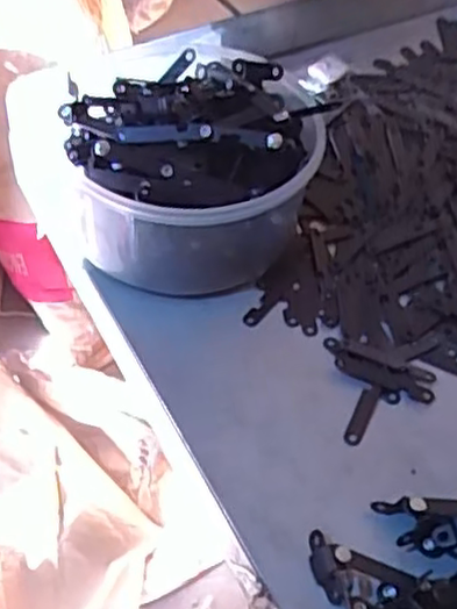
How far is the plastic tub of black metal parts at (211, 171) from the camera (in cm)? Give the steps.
Edge pixels: (63, 146), (326, 146)
Real size ≈ 15.2 cm
Size in the image = 326 - 63 = 263 px
Focal length ≈ 780 px
Distance from the camera = focal length × real size / size in the image = 780 × 15.2 / 263 = 45.1 cm
